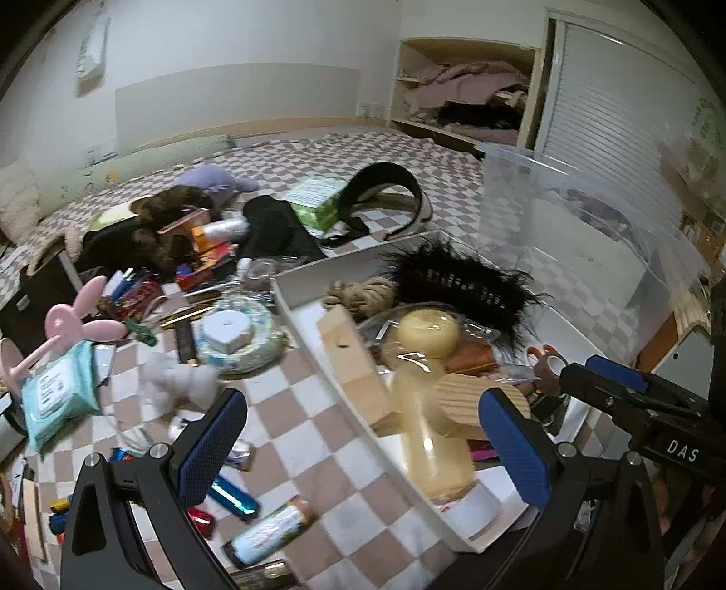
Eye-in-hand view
1. Give the depth of the small bottle at pixel (272, 530) relative to the camera. (Unit: cm)
14.5
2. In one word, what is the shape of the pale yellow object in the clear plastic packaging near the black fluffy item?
Round
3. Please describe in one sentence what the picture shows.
The picture shows black gripper fingers with blue pads above a bed with a checkered cover, on which many assorted items are spread around a white box filled with objects.
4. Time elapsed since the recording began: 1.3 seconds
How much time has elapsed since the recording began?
1.3 seconds
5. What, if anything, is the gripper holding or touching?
The gripper does not appear to be holding anything.
6. what is distance between the small bottle at pixel (272, 530) and the blue tube at pixel (233, 496)
(Unit: cm)
3.9
7. need distance the wooden block at pixel (357, 362) to the pale bottle at pixel (429, 434)
(Unit: cm)
8.7
